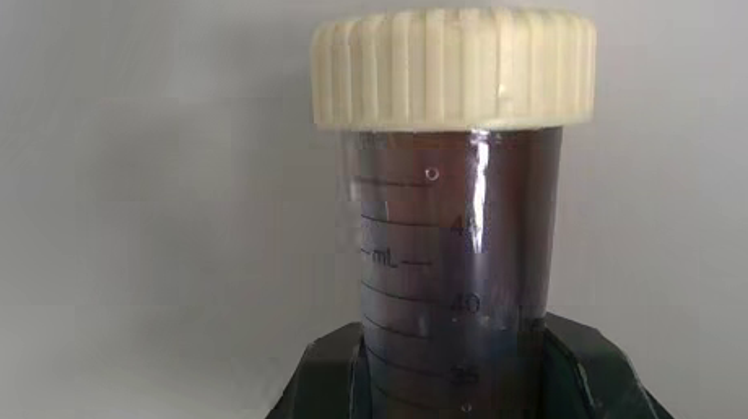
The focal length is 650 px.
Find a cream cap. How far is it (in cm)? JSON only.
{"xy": [436, 69], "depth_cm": 6.5}
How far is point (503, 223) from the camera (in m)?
0.071
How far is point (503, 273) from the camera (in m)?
0.073
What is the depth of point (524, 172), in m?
0.071
